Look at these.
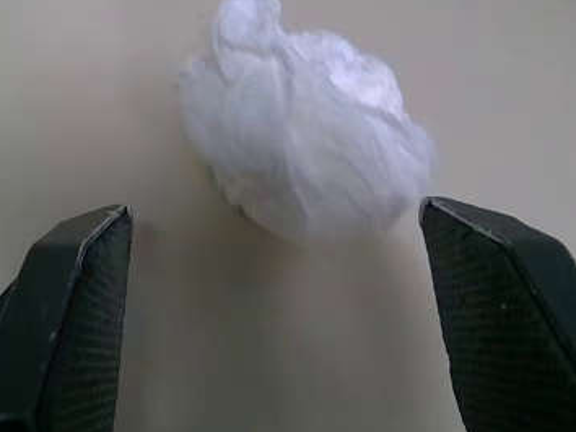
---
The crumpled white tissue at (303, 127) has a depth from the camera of ten centimetres.
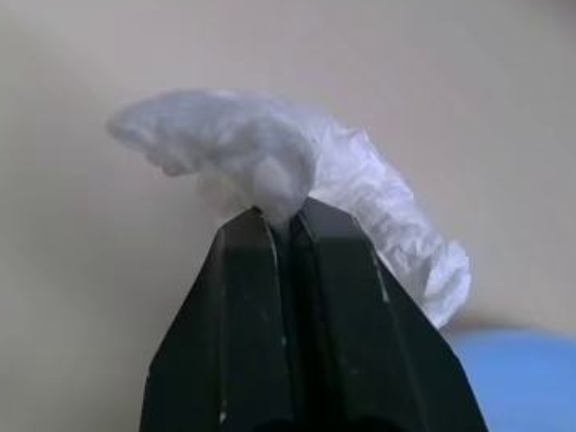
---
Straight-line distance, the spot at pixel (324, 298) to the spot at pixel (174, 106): five centimetres.
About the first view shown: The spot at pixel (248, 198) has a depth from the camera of eleven centimetres.
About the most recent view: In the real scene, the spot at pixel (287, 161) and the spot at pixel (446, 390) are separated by four centimetres, point to point.
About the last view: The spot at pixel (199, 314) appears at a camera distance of seven centimetres.
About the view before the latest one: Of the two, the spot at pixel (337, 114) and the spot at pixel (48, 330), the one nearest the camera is the spot at pixel (48, 330).
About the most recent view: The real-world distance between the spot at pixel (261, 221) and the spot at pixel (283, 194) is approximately one centimetre.
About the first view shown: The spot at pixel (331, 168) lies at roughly ten centimetres from the camera.
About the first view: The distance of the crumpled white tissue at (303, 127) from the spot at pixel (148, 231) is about three centimetres.
